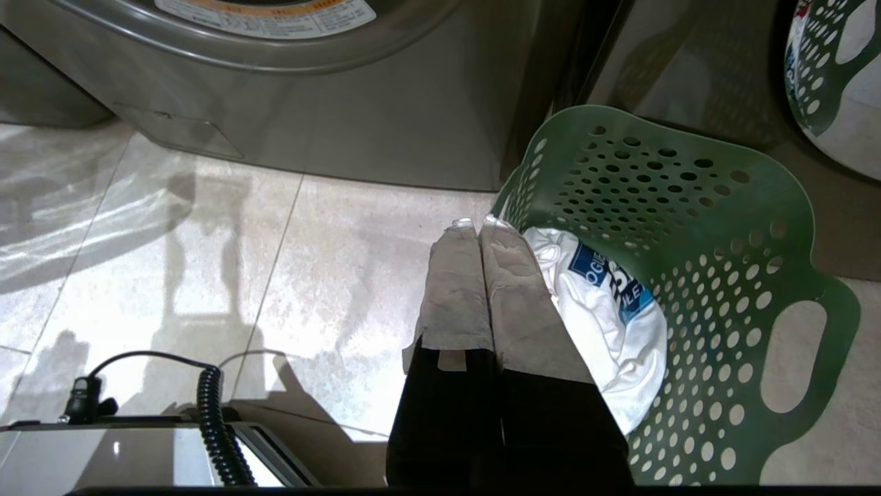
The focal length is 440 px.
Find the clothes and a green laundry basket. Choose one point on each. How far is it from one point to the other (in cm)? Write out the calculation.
Clothes: pixel (613, 311), depth ≈ 56.4 cm
Green laundry basket: pixel (723, 275), depth ≈ 52.5 cm
Offset across the image ≈ 12.6 cm
Depth offset = 56.4 − 52.5 = 3.9 cm
Total distance = √(offset across the image² + depth offset²) = √(12.6² + 3.9²) = 13.2 cm
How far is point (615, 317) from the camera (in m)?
0.56
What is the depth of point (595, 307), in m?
0.56
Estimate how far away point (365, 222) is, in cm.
76.5
